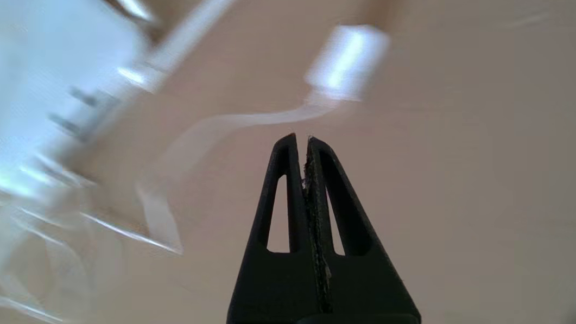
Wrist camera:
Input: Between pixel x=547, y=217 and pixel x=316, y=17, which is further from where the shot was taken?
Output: pixel x=316, y=17
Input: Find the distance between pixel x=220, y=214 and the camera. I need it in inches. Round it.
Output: 13 inches
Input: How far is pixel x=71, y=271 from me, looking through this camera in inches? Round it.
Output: 13 inches
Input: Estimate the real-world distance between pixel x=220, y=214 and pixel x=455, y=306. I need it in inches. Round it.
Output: 9 inches
